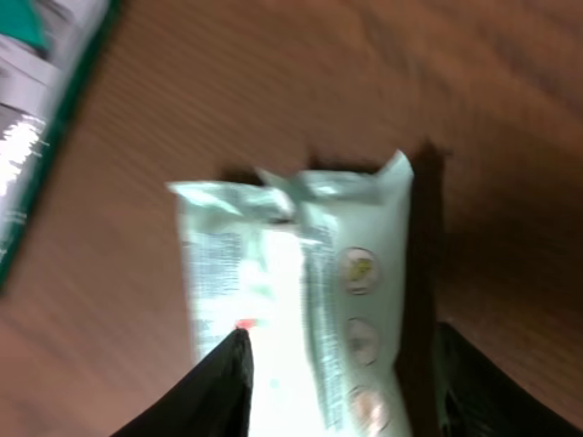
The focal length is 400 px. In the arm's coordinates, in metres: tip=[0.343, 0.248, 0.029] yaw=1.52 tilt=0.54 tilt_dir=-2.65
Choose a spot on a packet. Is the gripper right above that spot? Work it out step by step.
Packet: at (28, 41)
Going straight down, the gripper lands at: (349, 345)
Offset right in the picture ≈ -0.141 m
Offset up in the picture ≈ 0.108 m
Picture right, in the arm's axes = (cos(yaw), sin(yaw)) = (cos(1.52), sin(1.52)) = (0.051, 0.999)
Picture up, in the arm's axes = (-sin(yaw), cos(yaw)) = (-0.999, 0.051)
Move = offset right × picture right + offset up × picture up = -0.141 × (0.051, 0.999) + 0.108 × (-0.999, 0.051) = (-0.115, -0.135) m
New position = tip + move = (0.343, 0.248) + (-0.115, -0.135) = (0.228, 0.113) m
Length of the move = √((-0.115)² + (-0.135)²) = 0.177 m
Lined up (within 0.02 m)? 0.177 ≥ 0.02, so no
